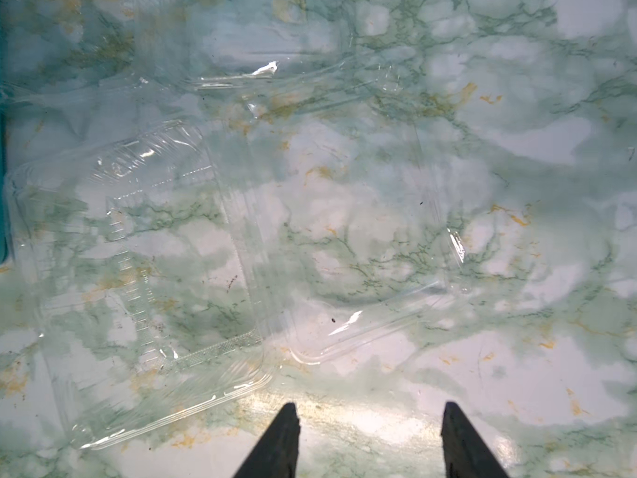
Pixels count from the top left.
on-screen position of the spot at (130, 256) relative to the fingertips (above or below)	above
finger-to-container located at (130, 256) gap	251 millimeters
